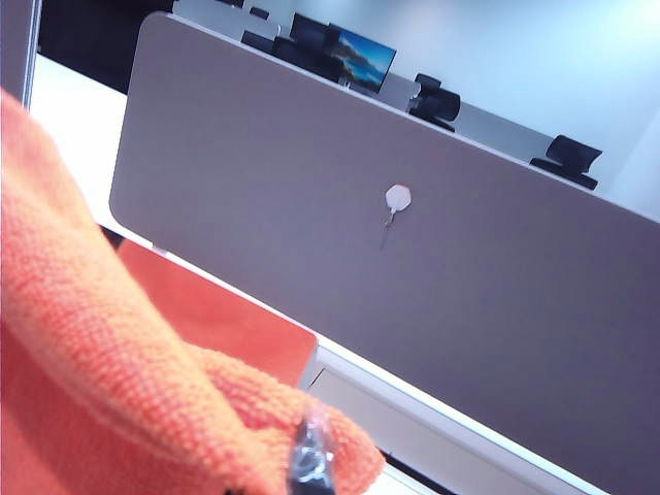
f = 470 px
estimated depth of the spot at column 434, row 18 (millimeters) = 3483
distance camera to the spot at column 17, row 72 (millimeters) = 721
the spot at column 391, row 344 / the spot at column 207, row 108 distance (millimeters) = 401
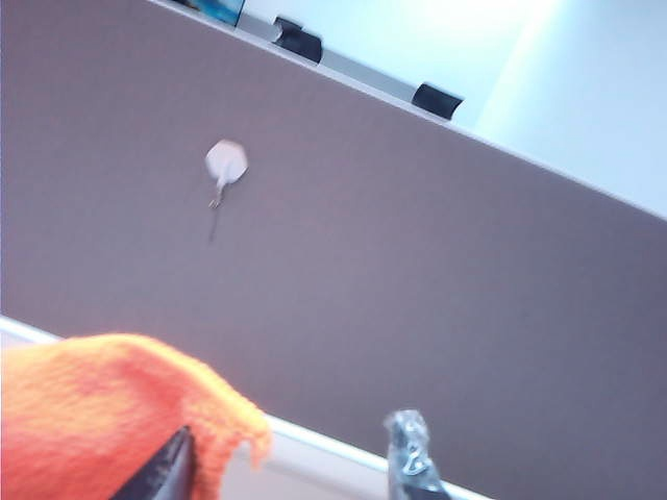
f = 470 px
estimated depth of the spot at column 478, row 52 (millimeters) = 3171
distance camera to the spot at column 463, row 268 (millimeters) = 389
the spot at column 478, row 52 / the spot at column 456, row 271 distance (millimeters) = 3190
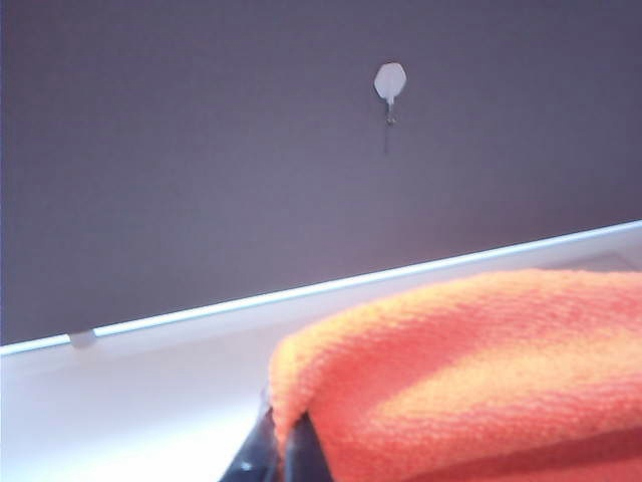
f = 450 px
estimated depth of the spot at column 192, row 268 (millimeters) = 459
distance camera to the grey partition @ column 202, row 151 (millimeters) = 394
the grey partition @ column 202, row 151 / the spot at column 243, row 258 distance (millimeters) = 126
